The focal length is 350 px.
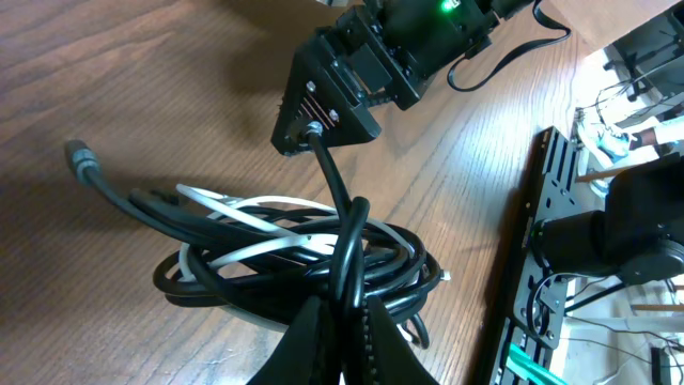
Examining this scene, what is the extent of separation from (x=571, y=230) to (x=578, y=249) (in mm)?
21

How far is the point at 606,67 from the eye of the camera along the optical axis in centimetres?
283.5

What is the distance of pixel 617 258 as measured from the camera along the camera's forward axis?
0.299m

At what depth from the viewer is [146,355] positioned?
0.683ft

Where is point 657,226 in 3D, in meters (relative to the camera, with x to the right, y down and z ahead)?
(0.242, 0.026, 0.265)

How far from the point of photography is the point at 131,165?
0.237m

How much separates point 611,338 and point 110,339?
94.95 inches

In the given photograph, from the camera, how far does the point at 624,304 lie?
2016 millimetres

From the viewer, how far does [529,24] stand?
62.2cm

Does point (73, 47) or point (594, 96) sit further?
point (594, 96)

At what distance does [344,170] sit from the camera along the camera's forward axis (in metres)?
0.323

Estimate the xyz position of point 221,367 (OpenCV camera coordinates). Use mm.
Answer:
(-80, 114, 225)

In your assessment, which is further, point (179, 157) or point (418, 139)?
point (418, 139)

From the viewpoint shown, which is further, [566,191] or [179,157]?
[566,191]

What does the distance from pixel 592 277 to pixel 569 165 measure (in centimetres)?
20.8

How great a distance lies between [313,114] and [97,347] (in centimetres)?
18.5

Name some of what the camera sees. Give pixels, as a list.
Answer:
- cables (385, 241)
- white cord (248, 249)

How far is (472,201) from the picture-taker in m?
0.394
